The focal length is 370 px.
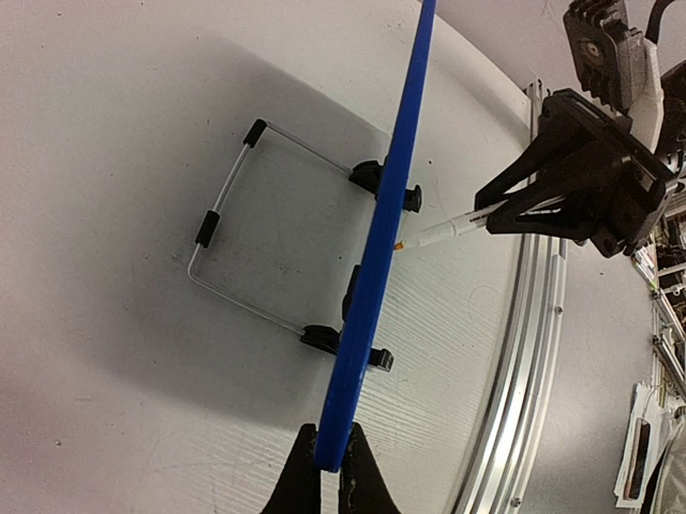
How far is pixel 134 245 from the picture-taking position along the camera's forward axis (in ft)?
0.772

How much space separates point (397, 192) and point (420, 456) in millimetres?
286

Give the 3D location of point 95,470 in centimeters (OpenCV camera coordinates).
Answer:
(-15.8, 14.6, 17.5)

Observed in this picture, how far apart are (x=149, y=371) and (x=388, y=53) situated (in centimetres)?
45.1

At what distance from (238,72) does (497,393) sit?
0.416m

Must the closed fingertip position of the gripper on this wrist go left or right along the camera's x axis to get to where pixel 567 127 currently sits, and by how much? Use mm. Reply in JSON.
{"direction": "right", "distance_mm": 134}

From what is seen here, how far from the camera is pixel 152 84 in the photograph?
0.910ft

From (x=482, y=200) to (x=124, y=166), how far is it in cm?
25.4

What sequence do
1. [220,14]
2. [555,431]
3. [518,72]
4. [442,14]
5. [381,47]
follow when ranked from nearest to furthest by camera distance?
1. [220,14]
2. [555,431]
3. [381,47]
4. [442,14]
5. [518,72]

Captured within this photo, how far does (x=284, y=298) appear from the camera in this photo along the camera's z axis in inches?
10.74

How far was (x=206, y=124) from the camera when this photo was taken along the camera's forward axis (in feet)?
0.945

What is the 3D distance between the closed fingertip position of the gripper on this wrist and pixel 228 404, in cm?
16.5

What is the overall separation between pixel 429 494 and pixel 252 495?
16.0 centimetres

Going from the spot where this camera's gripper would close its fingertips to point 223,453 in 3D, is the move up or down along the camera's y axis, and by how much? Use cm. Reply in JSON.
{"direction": "down", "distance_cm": 8.8}

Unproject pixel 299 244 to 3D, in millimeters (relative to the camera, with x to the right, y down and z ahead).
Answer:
(-27, -5, 292)

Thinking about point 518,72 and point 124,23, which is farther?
point 518,72

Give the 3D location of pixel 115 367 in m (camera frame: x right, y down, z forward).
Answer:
(-0.146, 0.078, 0.205)

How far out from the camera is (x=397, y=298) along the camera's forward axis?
1.040 ft

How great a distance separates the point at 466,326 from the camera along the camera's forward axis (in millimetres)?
343

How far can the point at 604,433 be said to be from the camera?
1.341ft

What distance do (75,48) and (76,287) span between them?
23.4 centimetres

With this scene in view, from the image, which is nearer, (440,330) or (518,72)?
(440,330)

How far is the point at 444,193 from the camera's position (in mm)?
386

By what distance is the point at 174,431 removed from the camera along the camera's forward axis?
209mm

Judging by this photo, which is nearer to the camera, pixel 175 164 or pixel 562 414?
pixel 175 164

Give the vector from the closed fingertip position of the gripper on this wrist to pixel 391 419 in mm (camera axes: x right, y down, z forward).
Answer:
(48, 88, 185)

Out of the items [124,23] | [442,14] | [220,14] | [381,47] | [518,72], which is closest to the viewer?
[124,23]
